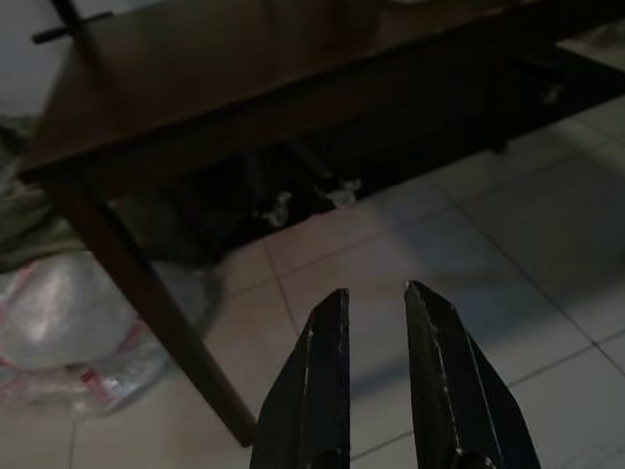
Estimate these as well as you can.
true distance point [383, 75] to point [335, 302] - 491 millimeters
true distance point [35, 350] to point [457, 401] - 1110 millimeters
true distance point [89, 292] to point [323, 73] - 768 millimeters
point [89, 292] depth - 1040 millimeters
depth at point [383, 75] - 543 millimeters
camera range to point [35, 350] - 994 millimeters
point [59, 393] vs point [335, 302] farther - point [59, 393]
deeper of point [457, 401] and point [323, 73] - point [323, 73]
